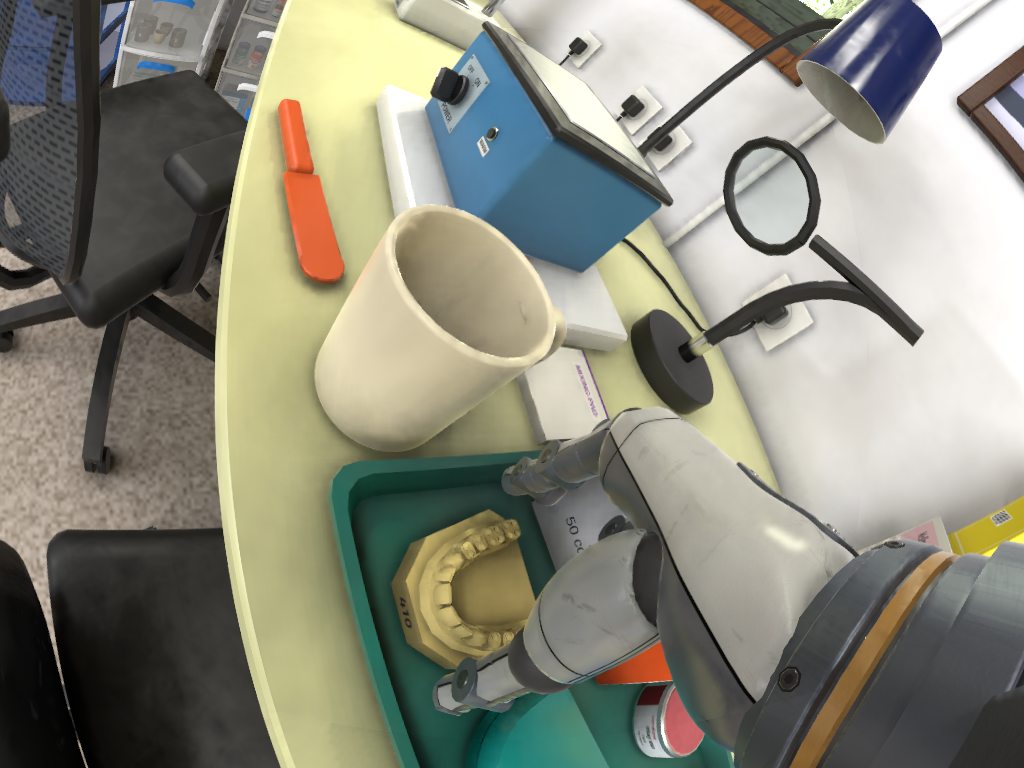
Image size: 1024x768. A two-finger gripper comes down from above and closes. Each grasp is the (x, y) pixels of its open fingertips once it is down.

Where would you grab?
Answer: [[265, 178], [331, 185]]

